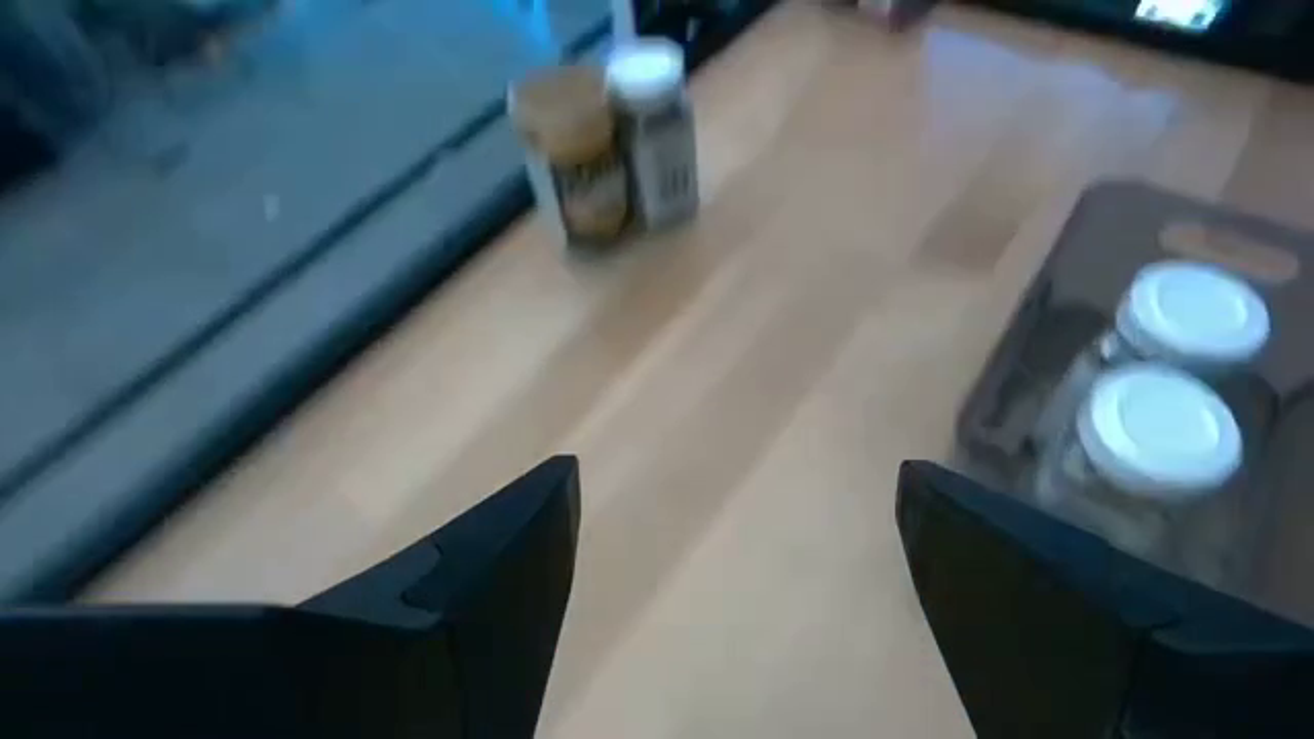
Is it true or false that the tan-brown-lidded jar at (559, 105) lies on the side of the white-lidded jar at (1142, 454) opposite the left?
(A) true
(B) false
B

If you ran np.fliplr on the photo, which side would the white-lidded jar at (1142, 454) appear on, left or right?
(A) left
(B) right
A

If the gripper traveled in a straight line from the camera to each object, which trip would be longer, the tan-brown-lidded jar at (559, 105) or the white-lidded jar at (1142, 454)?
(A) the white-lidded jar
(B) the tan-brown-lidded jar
B

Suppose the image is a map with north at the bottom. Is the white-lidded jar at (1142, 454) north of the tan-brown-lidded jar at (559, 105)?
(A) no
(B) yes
B

